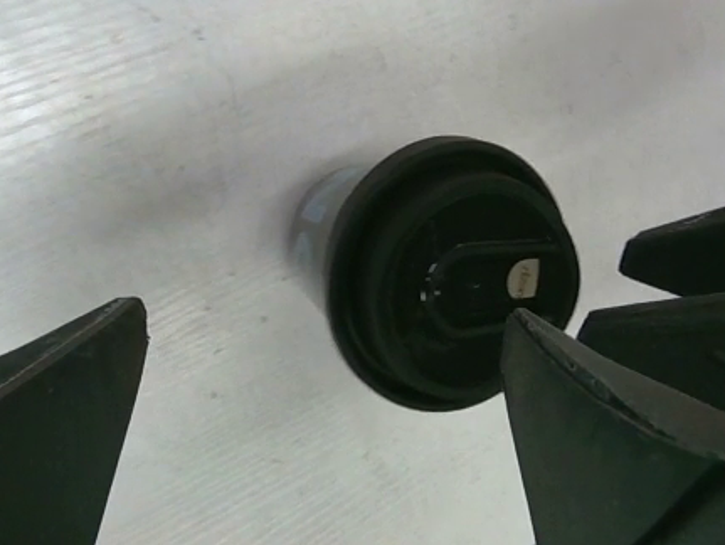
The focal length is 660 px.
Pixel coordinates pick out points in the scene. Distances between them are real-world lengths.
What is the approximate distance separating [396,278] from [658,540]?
12.2 cm

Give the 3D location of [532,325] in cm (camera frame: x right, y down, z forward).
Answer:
(3.3, 1.0, 13.1)

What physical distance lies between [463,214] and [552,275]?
0.041m

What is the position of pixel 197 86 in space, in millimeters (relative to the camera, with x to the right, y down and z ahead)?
(-66, -75, 261)

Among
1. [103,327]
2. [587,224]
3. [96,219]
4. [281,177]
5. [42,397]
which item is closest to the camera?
[42,397]

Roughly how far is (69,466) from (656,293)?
0.342m

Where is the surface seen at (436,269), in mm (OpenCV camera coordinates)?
(22, -1, 196)

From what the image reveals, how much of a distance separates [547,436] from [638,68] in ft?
0.946

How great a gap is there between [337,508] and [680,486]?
0.903ft

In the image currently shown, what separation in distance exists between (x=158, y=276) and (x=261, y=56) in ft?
0.329

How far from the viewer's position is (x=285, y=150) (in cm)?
28.0

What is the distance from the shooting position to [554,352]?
114 mm

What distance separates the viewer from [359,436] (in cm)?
32.3

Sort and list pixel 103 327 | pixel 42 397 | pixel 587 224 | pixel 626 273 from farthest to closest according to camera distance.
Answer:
pixel 587 224 → pixel 626 273 → pixel 103 327 → pixel 42 397

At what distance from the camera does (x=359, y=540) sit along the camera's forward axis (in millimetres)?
335

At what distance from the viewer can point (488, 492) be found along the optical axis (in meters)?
0.361

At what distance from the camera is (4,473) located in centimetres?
9.0

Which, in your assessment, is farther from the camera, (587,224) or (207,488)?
(587,224)

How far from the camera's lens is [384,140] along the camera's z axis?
297 millimetres

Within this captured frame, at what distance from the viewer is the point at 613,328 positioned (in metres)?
0.176

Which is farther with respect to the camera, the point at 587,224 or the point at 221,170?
the point at 587,224

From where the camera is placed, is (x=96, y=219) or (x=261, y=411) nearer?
(x=96, y=219)

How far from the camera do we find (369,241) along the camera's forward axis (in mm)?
195
